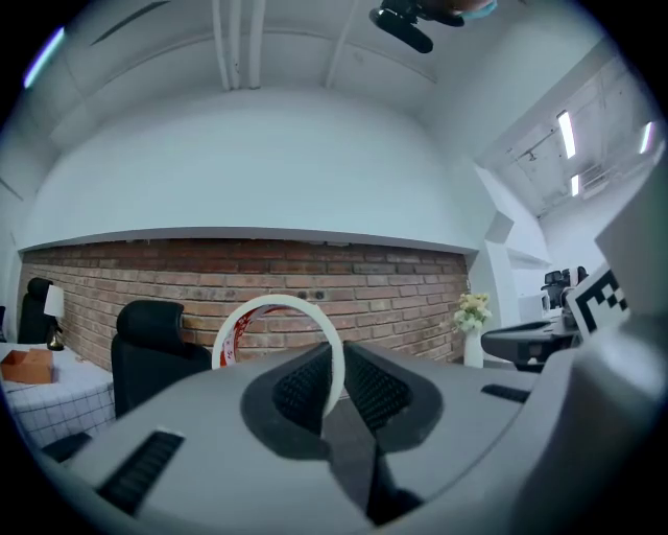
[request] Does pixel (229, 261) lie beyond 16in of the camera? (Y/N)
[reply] Y.
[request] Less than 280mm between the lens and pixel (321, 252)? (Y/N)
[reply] N.
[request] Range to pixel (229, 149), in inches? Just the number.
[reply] 22
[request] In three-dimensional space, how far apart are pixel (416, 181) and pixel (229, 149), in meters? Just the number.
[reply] 1.03
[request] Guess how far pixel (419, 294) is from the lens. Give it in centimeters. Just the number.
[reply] 78
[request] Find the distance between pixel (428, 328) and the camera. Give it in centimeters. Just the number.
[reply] 74
